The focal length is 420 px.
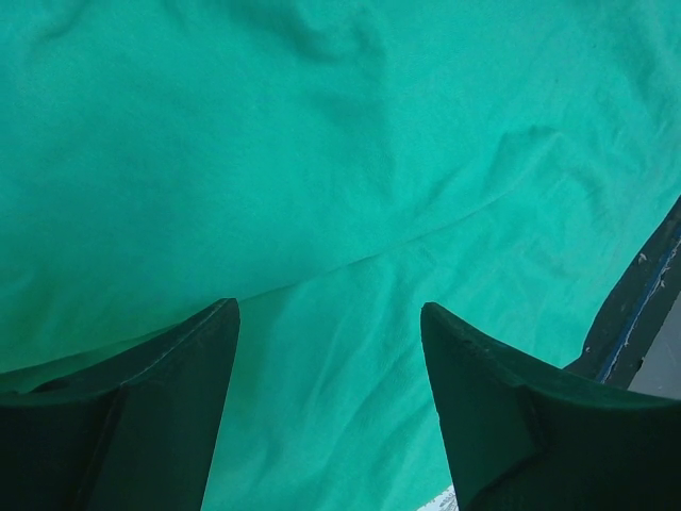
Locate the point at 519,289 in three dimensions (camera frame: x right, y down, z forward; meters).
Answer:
(0.117, 0.019, 0.260)

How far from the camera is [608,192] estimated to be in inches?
10.77

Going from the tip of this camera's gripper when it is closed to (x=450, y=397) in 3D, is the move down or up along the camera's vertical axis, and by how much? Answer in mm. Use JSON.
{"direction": "down", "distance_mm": 19}

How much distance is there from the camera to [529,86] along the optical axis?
0.228 metres

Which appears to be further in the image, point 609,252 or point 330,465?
point 609,252

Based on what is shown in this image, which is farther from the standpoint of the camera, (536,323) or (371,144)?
(536,323)

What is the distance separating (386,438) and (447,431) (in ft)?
0.399

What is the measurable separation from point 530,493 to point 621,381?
15.83 inches

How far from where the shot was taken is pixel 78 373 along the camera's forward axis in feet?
0.271

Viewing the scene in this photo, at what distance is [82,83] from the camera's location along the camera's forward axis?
0.415ft

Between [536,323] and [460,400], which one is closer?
[460,400]

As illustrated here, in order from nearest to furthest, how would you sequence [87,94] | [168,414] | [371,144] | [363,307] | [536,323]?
1. [168,414]
2. [87,94]
3. [371,144]
4. [363,307]
5. [536,323]

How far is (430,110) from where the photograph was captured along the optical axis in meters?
0.194

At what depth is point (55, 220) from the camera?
133 millimetres

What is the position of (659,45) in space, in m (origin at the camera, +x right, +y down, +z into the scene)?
(0.200, -0.131, 0.253)

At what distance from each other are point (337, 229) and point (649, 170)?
254 millimetres

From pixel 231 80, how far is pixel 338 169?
2.21 inches

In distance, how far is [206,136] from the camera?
0.151 metres

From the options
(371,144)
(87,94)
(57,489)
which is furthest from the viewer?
(371,144)

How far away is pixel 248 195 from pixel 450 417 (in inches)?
4.20

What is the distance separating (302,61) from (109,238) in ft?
0.320

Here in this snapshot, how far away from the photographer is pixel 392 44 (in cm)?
17.4

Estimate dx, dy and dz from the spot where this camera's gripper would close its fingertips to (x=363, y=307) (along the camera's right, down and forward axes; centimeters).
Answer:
(1.7, 0.5, 5.5)

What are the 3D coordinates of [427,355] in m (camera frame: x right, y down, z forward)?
(0.032, 0.032, 0.140)

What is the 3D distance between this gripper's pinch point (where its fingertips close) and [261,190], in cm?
5.5

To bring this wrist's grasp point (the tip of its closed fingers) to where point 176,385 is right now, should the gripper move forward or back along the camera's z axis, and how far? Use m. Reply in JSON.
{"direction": "back", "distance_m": 0.057}

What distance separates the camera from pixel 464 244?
227mm
